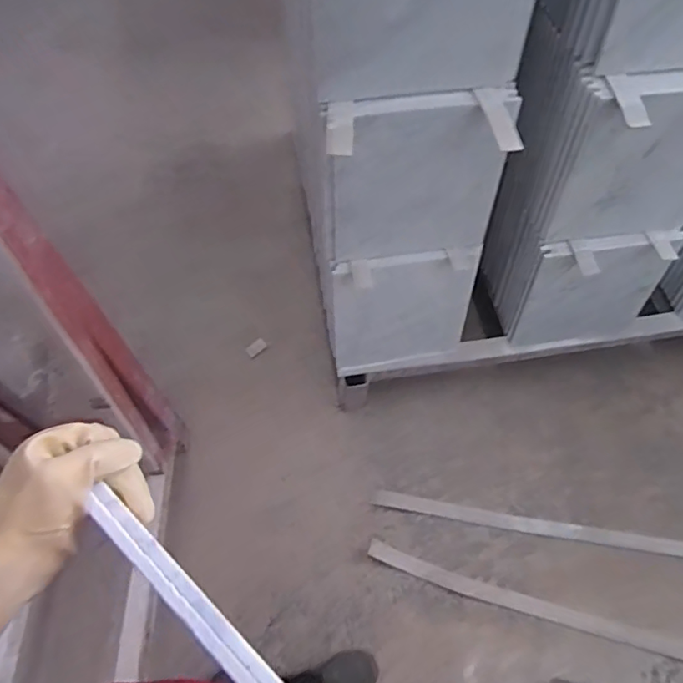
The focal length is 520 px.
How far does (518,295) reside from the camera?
3.957 ft

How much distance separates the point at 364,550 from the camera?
120.5 centimetres

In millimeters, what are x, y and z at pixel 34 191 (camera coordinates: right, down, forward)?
(-961, -469, 1630)

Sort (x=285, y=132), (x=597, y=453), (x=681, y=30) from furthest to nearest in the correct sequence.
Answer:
(x=285, y=132) → (x=597, y=453) → (x=681, y=30)

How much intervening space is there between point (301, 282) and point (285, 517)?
63.2 cm

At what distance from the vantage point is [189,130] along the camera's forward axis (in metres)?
1.800

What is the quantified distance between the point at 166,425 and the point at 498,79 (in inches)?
37.39

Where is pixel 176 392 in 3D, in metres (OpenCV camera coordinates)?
(-0.434, 0.135, 1.369)

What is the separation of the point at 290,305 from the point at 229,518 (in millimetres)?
583

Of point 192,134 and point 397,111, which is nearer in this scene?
point 397,111

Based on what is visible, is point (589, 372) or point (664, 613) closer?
point (664, 613)

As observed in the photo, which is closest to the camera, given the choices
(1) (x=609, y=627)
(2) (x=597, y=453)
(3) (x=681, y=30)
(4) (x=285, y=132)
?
(3) (x=681, y=30)

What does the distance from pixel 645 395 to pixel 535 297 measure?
44.5 cm

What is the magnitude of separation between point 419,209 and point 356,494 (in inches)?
27.50

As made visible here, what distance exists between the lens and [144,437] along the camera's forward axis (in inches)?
41.78

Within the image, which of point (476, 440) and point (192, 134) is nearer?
point (476, 440)

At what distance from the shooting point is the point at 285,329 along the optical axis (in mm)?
1446

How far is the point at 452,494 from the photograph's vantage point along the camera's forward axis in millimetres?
1267

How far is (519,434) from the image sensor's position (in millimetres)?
1319

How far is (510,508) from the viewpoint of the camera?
1249 millimetres

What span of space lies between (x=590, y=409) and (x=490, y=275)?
16.77 inches

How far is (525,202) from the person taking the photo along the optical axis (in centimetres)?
109.1

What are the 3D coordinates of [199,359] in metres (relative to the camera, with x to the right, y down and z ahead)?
(-0.383, 0.049, 1.410)
